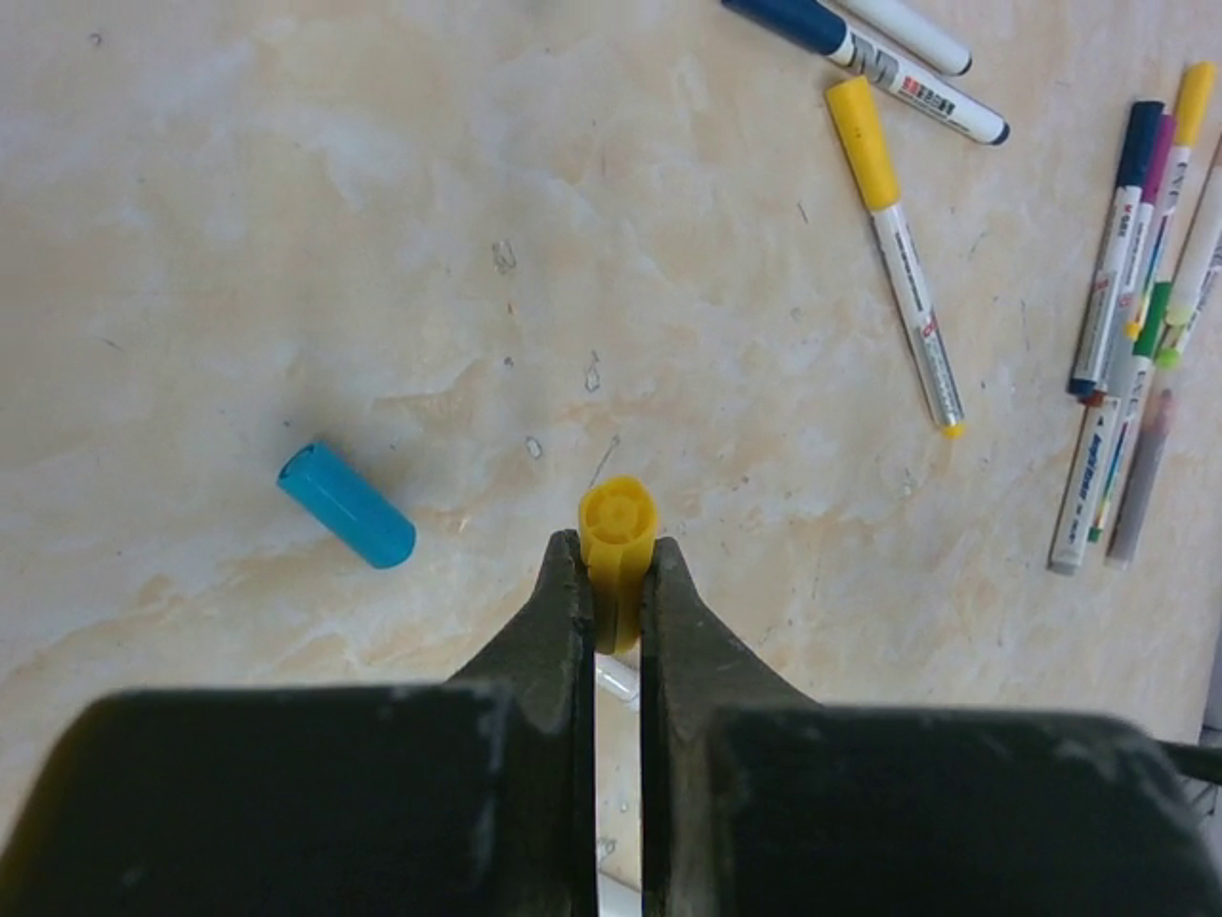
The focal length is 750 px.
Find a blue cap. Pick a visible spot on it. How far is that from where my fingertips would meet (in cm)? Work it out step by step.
Where the fingertips would meet: pixel (625, 556), depth: about 14.9 cm
Blue cap: pixel (316, 476), depth: about 15.1 cm
Ahead = object depth - fingertip depth = 15.1 - 14.9 = 0.2 cm
Right of the fingertips: about -6.3 cm
Down from the fingertips: about -1.6 cm
Straight-line distance = sqrt(ahead^2 + right^2 + down^2) = sqrt(0.2^2 + (-6.3)^2 + (-1.6)^2) = 6.5 cm
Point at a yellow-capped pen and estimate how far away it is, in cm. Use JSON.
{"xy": [850, 104], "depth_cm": 22.4}
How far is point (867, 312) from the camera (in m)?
0.259
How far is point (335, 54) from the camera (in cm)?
14.8
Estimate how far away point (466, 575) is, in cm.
18.5
